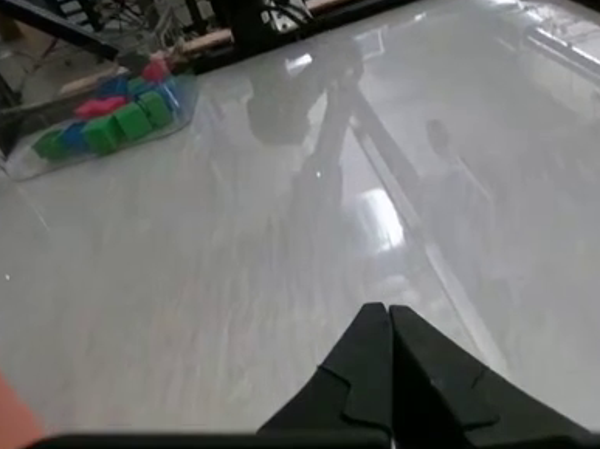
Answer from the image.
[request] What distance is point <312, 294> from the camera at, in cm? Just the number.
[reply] 32.9
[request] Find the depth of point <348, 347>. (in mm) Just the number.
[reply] 82
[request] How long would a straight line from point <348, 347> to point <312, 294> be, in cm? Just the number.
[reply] 24.9
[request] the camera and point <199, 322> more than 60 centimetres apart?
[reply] No
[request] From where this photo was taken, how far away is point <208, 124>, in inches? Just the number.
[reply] 23.1
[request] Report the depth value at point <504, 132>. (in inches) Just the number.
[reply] 16.0
